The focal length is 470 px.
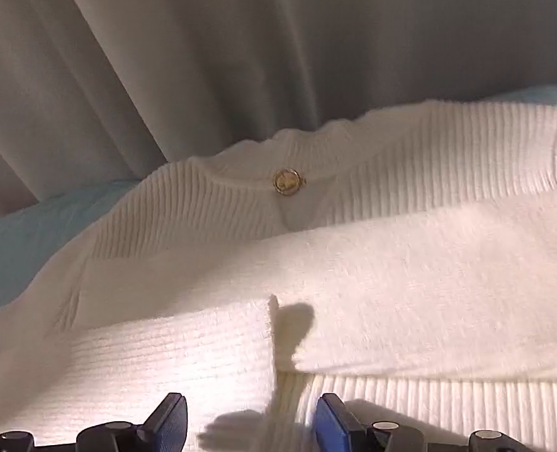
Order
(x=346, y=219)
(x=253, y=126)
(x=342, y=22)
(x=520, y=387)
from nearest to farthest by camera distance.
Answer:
(x=520, y=387) → (x=346, y=219) → (x=342, y=22) → (x=253, y=126)

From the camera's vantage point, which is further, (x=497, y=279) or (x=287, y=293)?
(x=287, y=293)

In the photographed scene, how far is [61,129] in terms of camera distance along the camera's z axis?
438mm

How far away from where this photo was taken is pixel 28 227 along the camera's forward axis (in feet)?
1.346

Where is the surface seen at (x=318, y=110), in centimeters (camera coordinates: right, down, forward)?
(3.7, -10.7, 42.3)

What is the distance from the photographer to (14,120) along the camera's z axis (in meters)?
0.425

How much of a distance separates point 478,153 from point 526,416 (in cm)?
14.3

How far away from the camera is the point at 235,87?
0.415 m

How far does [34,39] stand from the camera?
372 millimetres

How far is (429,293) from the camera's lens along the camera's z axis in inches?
6.69

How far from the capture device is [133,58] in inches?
14.51

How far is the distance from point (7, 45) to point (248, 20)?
8.99 inches

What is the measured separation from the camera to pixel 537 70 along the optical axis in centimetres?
35.7

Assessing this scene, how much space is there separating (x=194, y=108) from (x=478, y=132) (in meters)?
0.263

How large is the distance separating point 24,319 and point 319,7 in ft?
1.053

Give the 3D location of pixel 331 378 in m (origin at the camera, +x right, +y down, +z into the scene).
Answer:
(0.019, 0.054, 0.160)

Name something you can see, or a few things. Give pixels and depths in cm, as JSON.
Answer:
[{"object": "gold button", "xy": [287, 179], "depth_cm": 27.3}, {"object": "small white ribbed cardigan", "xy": [465, 259], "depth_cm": 17.5}]

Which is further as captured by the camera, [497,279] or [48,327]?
[48,327]
